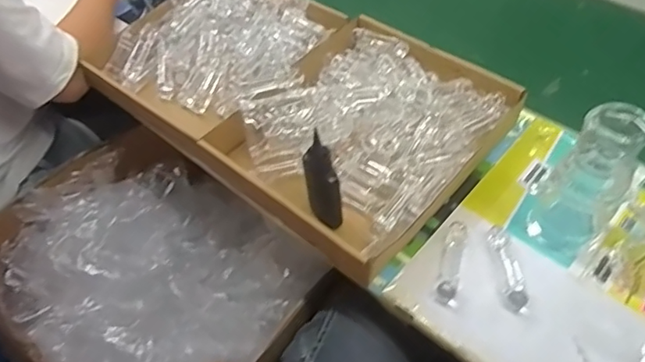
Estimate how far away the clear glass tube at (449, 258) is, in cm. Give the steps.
Endpoints: (457, 220), (444, 305)
True span ≈ 9.5 cm
Span in pixels = √((457 - 444)² + (305 - 220)²) = 86 px
Focal length ≈ 540 px
Distance from the camera = focal length × true span / span in pixels = 540 × 9.5 / 86 = 59.7 cm
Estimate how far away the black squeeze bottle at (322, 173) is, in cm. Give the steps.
Endpoints: (315, 128), (333, 229)
True span ≈ 11.4 cm
Span in pixels = √((333 - 315)² + (229 - 128)²) = 103 px
Distance from the camera = focal length × true span / span in pixels = 540 × 11.4 / 103 = 59.8 cm
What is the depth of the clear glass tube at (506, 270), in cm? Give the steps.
Endpoints: (496, 225), (518, 314)
True span ≈ 10.0 cm
Span in pixels = √((518 - 496)² + (314 - 225)²) = 92 px
Distance from the camera = focal length × true span / span in pixels = 540 × 10.0 / 92 = 58.7 cm
